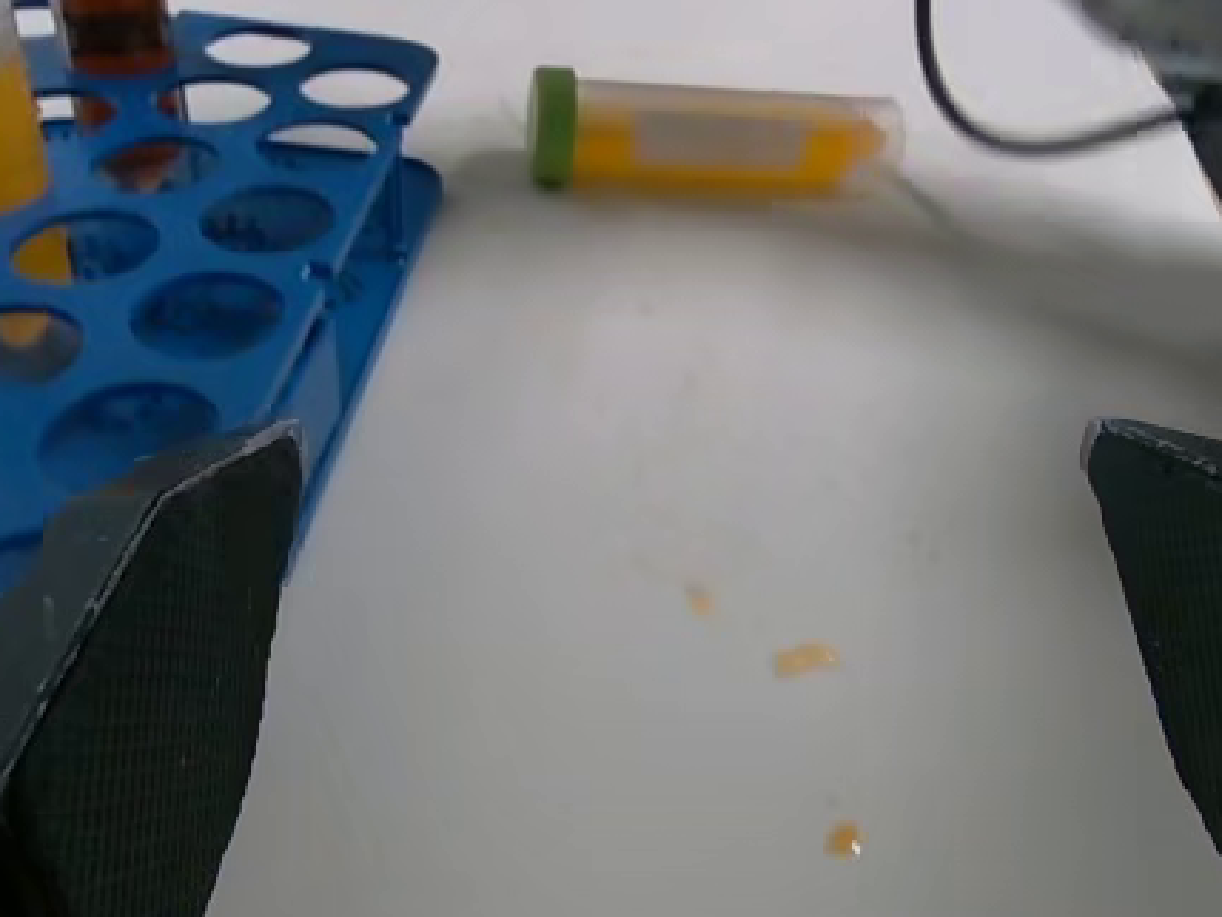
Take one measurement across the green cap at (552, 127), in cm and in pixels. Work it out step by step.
Real span: about 3.5 cm
Opposite edges: (552, 69), (552, 186)
Span in pixels = 186 - 69 = 117 px
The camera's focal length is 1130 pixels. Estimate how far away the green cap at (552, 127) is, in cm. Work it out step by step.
Depth = focal length * real span / span in pixels = 1130 * 3.5 / 117 = 33.8 cm
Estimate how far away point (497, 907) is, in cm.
17.0
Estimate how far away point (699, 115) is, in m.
0.345
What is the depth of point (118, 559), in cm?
6.9
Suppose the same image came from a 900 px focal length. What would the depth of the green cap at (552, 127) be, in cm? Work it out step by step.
Depth = focal length * real span / span in pixels = 900 * 3.5 / 117 = 26.9 cm
